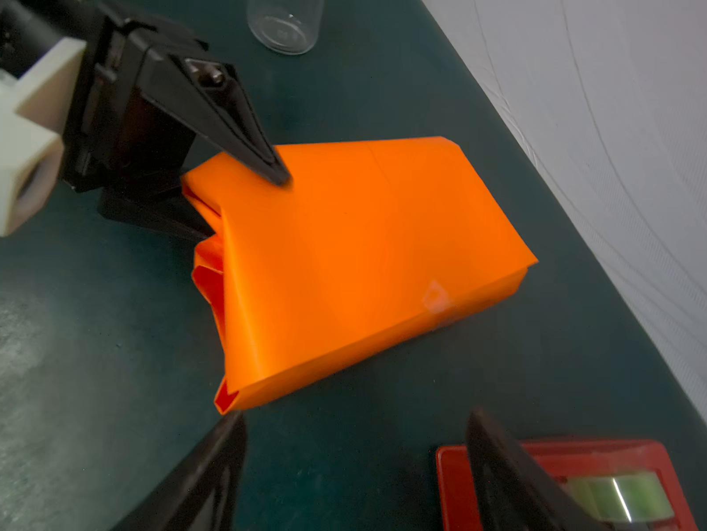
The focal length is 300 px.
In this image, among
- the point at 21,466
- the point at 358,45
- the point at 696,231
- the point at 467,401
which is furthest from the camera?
the point at 358,45

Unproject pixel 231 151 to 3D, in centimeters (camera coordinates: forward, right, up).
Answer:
(16.2, -6.8, 5.9)

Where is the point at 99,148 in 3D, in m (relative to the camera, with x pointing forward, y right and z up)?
(0.157, -0.139, 0.059)

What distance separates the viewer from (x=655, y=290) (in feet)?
1.21

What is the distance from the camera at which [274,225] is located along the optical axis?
0.561 ft

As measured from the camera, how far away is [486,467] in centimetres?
7.9

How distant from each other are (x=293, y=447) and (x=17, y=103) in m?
0.22

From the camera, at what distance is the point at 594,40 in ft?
1.21

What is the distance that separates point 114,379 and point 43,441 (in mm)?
40

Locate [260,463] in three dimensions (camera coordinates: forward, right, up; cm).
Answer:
(19.6, -6.2, -12.1)

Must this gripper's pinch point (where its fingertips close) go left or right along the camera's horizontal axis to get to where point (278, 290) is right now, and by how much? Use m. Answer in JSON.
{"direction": "left", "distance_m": 0.038}

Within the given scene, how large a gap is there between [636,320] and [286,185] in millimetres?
458

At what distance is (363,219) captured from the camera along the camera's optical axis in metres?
0.20

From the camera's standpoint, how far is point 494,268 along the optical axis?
0.705 ft

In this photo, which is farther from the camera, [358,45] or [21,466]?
[358,45]

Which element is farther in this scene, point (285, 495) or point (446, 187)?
point (446, 187)

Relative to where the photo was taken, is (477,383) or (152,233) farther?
(477,383)

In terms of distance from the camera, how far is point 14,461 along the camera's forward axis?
158 mm

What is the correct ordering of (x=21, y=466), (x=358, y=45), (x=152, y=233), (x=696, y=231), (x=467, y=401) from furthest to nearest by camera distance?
(x=358, y=45) → (x=696, y=231) → (x=467, y=401) → (x=152, y=233) → (x=21, y=466)

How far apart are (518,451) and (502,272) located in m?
0.16

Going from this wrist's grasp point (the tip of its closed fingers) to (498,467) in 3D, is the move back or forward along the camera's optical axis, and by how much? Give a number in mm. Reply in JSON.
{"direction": "back", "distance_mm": 21}

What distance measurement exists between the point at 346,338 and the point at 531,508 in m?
0.10

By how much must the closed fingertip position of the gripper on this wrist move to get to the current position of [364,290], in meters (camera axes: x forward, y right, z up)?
(0.078, 0.008, 0.036)

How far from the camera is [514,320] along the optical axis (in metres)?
0.33

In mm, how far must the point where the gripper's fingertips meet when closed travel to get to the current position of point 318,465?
139

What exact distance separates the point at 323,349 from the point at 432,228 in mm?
113

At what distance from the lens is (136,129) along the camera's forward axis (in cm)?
16.1
